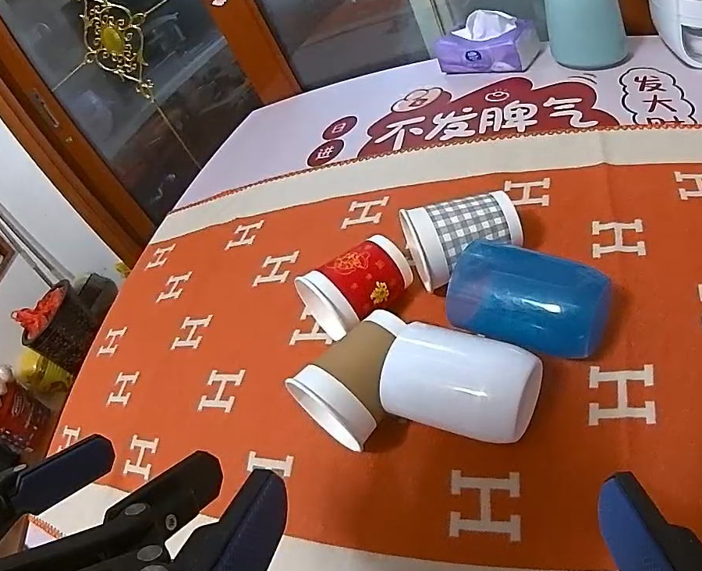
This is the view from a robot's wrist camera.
Which is more close to camera, the point at (690, 172) or the point at (142, 543)?
the point at (142, 543)
What is the distance between the camera and the point at (320, 391)? No need to be exact.
304 millimetres
does the point at (356, 353) exceed 700 millimetres in distance from the camera
Yes or no?
no
